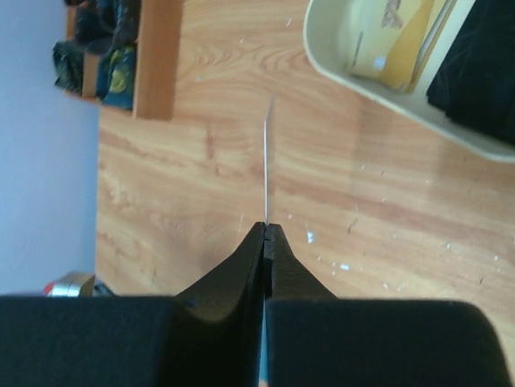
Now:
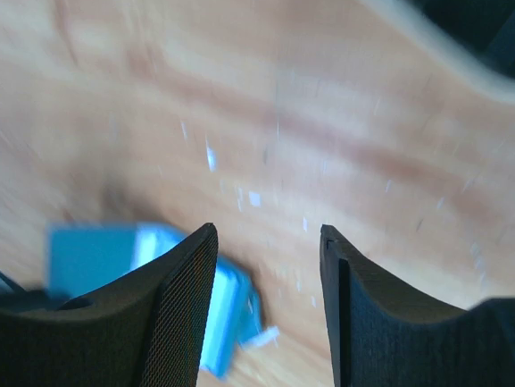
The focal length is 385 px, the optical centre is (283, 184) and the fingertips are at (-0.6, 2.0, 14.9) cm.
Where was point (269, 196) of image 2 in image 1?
[354, 263]
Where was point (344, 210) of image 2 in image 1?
[415, 271]
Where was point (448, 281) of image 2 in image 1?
out of view
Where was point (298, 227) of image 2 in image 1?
[380, 287]
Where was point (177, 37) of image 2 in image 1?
[283, 154]
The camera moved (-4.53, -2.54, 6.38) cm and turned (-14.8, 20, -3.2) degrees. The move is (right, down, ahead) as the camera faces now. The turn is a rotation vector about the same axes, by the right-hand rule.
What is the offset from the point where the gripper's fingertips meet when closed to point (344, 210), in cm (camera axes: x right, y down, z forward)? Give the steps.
In image 1: (415, 271)
Lens distortion: small
With the camera's turn undone = (415, 271) rotated by (14.8, -20, 3.2) degrees = (272, 170)
Parallax in x = 272 - 344 = -72 px
Pixels from centre = 272 - 283 = -11 px
Depth = (focal length · move right - pixels from centre · move ahead) / parallax = (385 · (-4.53) - (-11) · 6.38) / (-72) = (-1744.05 - (-70.18)) / (-72) = -1673.87 / (-72) = 23.2 cm
Right of the camera = (x - centre x) · depth / focal length = (344 - 283) · 23.2 / 385 = 3.7 cm
Down from the camera = (y - centre y) · depth / focal length = (210 - 184) · 23.2 / 385 = 1.6 cm
From the fingertips = (right, down, depth) - fingertips = (3.7, 1.6, 23.2) - (-0.6, 2.0, 14.9) = (4.3, -0.4, 8.3) cm
Between the fingers? no
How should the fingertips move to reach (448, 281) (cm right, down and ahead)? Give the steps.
In image 1: out of view, so can't triangulate
Depth ≈ 22.0 cm
Right of the camera = (x - centre x) · depth / focal length = (448 - 283) · 22.0 / 385 = 9.4 cm
Down from the camera = (y - centre y) · depth / focal length = (281 - 184) · 22.0 / 385 = 5.5 cm
From the fingertips = (right, down, depth) - fingertips = (9.4, 5.5, 22.0) - (-0.6, 2.0, 14.9) = (10.0, 3.5, 7.1) cm
Between the fingers? no
